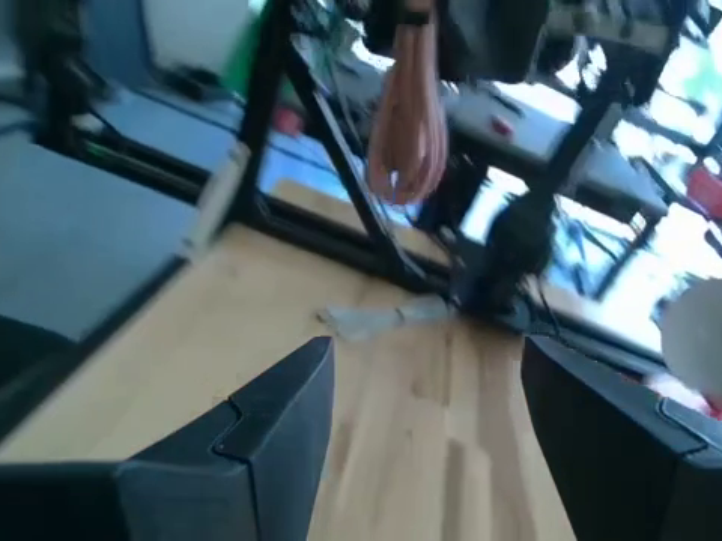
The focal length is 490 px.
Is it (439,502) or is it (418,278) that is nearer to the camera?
(439,502)

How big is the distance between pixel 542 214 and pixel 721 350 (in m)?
0.24

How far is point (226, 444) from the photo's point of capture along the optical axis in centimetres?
6.2

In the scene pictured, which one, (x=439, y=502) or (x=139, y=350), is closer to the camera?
(x=439, y=502)

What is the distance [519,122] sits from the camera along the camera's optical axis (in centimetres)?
102.0

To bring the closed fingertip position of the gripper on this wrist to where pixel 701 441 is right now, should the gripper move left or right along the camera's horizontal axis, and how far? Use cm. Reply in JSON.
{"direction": "right", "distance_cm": 2.6}

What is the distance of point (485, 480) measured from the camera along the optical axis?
0.44 metres

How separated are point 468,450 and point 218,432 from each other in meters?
0.44

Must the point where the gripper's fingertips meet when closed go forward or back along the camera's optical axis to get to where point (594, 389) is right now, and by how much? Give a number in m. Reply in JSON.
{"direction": "back", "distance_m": 0.034}

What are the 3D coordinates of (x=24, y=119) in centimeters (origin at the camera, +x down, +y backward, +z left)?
(-72.6, -241.9, 161.1)

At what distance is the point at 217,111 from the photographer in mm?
3230

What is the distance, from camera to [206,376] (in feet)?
1.44

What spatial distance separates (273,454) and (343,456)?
1.222ft

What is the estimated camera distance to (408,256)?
68.5cm

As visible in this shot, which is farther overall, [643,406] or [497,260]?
[497,260]

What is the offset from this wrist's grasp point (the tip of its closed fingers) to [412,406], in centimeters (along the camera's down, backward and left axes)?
(11.7, -37.6, -3.5)

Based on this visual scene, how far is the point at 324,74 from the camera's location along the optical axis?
0.57m

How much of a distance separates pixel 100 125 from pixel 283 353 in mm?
431

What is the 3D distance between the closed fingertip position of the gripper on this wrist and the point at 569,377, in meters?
0.03

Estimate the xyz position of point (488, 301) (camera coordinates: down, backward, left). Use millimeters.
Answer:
(41, -639, -170)

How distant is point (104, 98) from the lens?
0.66 metres

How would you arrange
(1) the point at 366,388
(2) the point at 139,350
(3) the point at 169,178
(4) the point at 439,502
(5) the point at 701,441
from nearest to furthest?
(5) the point at 701,441, (4) the point at 439,502, (2) the point at 139,350, (1) the point at 366,388, (3) the point at 169,178

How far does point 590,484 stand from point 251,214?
609 mm

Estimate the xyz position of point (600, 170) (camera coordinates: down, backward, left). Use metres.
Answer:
(-0.209, -0.984, -0.501)

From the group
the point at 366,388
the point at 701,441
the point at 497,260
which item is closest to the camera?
the point at 701,441

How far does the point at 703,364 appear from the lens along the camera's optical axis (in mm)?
485

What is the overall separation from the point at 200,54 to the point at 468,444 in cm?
338.7
